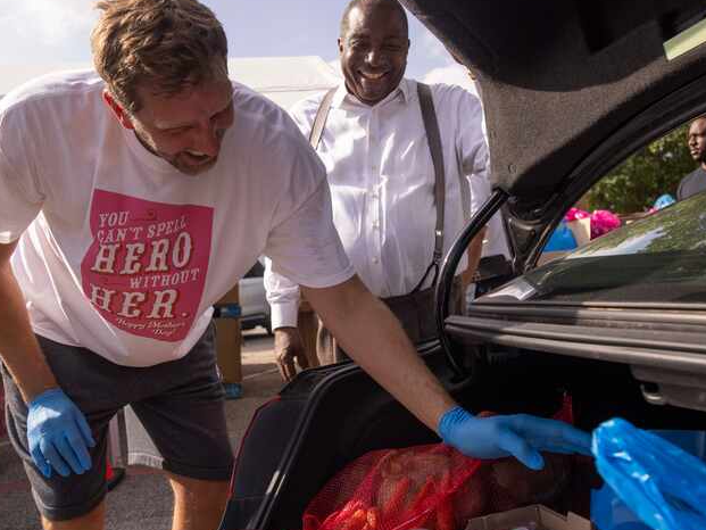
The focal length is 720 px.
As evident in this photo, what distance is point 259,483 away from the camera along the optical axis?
1.40 m

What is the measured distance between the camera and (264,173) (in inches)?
69.9

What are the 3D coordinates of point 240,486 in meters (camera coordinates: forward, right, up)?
(1.41, -0.22, -0.43)

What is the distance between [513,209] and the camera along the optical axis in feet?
5.22

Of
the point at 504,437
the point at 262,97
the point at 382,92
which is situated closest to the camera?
the point at 504,437

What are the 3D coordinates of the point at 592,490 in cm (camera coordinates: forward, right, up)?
(125, 42, -39)

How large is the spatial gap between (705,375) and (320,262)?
1074mm

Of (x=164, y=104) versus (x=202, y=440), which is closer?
(x=164, y=104)

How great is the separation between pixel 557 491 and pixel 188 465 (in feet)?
3.63

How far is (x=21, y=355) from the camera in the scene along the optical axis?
1.77 metres

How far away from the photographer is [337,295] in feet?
5.94

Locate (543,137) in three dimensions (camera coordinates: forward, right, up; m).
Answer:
(1.39, 0.37, 0.24)

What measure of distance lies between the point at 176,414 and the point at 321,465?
808 millimetres

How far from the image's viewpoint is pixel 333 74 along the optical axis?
7601mm

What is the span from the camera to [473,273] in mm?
2860

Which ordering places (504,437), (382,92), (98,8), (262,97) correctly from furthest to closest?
(382,92), (262,97), (98,8), (504,437)

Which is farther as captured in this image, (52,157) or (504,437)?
(52,157)

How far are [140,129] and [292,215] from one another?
1.49ft

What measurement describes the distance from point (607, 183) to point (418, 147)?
10919mm

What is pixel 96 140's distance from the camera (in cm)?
169

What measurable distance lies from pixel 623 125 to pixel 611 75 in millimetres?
115

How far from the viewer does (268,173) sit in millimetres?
1777
